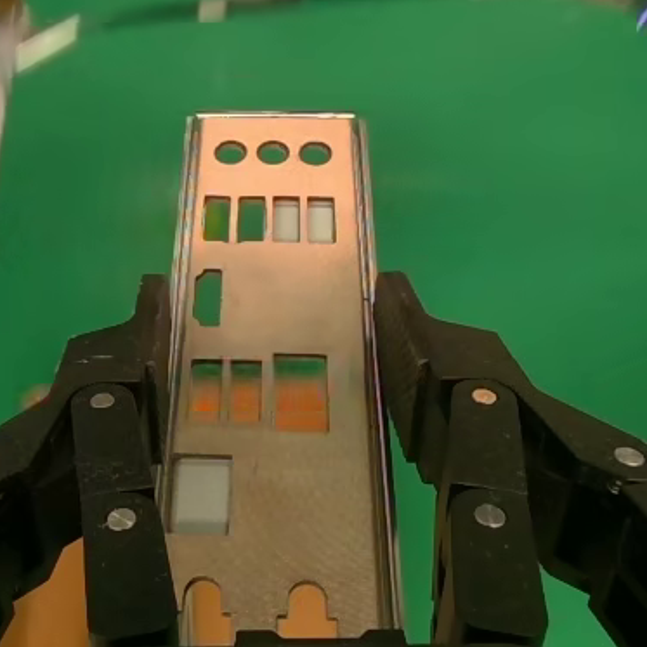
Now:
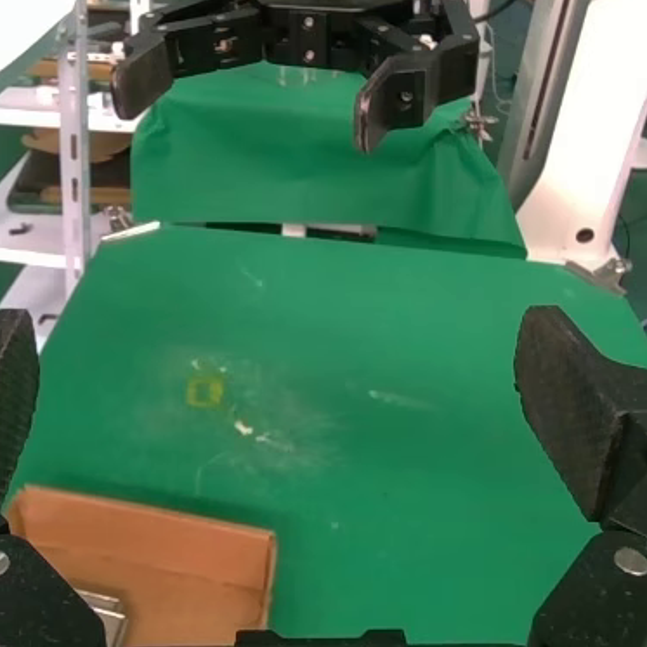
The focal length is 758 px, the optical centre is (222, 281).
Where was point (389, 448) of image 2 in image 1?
[432, 233]
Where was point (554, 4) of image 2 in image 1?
out of view
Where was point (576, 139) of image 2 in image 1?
out of view
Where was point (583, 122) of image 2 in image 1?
out of view
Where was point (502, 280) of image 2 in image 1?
[497, 9]
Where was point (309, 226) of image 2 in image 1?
out of view
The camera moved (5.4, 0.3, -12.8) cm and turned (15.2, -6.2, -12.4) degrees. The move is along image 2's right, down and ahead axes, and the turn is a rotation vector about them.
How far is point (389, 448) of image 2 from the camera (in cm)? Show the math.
Same point in image 1: (432, 233)
Lens distortion: small
Without the rotation = (432, 233) rotated by (-15.2, 6.2, 12.4) degrees = (514, 496)
Parallax in x = 514 - 389 = 125 px
Pixels from centre = 514 - 222 = 292 px
Depth = (focal length × move right - pixels from centre × move ahead) / parallax = (758 × 5.4 - 292 × (-12.8)) / 125 = (4093.2 - (-3737.6)) / 125 = 7830.8 / 125 = 62.6 cm
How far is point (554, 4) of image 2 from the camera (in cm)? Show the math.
Same point in image 1: out of view, so can't triangulate
Estimated depth ≈ 170.6 cm
